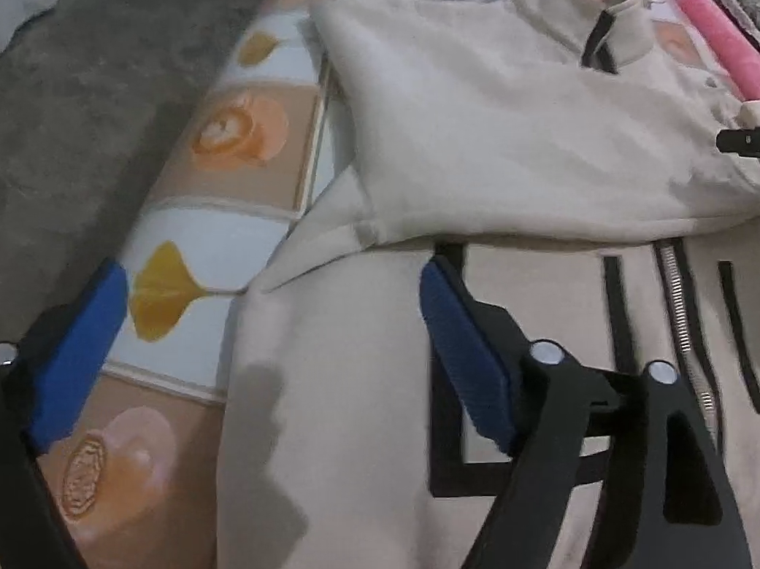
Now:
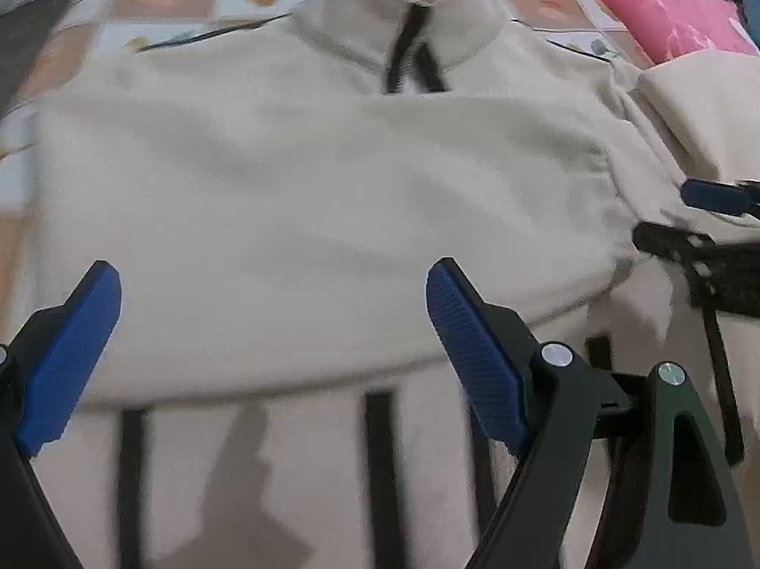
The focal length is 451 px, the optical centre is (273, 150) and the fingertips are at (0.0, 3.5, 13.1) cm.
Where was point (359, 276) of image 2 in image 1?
[591, 177]
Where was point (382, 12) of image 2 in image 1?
[582, 11]
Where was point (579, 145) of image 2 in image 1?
[708, 135]
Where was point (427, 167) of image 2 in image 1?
[617, 125]
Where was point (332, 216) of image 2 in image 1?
[569, 136]
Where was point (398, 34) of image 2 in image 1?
[591, 31]
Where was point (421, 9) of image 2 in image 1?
[608, 16]
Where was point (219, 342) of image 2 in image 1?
[513, 197]
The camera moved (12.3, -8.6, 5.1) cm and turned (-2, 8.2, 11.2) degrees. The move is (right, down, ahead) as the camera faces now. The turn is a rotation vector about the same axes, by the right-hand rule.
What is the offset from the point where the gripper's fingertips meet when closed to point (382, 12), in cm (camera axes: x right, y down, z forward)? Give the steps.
In image 1: (582, 11)
Lens distortion: too large to triangulate
Depth: about 29.5 cm
Right of the camera: about 7.5 cm
Down from the camera: about -9.6 cm
From the fingertips = (right, down, depth) - fingertips = (7.5, -9.6, 29.5) - (0.0, 3.5, 13.1) = (7.5, -13.1, 16.4) cm
Between the fingers? no
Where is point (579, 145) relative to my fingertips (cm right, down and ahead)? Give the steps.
In image 1: (708, 135)
Lens distortion: too large to triangulate
Depth: about 24.3 cm
Right of the camera: about 19.8 cm
Down from the camera: about -0.3 cm
From the fingertips = (right, down, depth) - fingertips = (19.8, -0.3, 24.3) - (0.0, 3.5, 13.1) = (19.8, -3.8, 11.2) cm
Between the fingers? no
